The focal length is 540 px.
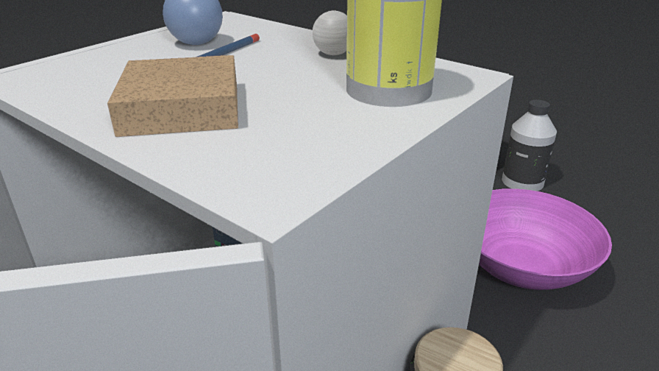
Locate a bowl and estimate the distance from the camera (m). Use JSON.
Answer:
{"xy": [541, 240], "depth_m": 0.742}

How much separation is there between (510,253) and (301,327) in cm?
49.2

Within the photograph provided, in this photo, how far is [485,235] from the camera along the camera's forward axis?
2.439 ft

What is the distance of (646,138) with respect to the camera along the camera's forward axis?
3.387 ft

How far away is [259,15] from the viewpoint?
6.040 feet

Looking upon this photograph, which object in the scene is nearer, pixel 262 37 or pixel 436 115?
pixel 436 115

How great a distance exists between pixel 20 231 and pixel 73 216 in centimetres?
5.2

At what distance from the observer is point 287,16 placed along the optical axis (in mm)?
1823

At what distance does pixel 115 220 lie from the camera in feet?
2.002

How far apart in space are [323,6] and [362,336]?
173.8 centimetres

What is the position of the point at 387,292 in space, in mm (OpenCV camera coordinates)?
(42, 79, 393)

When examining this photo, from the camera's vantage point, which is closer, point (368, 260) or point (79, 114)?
point (368, 260)

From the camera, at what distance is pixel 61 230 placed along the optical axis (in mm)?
561

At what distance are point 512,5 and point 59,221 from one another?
1822 mm

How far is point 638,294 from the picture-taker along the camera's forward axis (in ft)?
2.178

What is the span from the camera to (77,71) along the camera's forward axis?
1.539 ft

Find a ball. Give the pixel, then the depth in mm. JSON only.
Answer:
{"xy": [331, 32], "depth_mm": 479}

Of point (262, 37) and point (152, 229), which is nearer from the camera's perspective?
point (262, 37)

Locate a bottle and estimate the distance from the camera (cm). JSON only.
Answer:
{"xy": [529, 149], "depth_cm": 82.8}

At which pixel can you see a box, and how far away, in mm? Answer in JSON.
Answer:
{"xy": [175, 96], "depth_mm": 352}

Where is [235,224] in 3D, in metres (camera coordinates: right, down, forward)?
(-0.048, 0.020, 0.275)
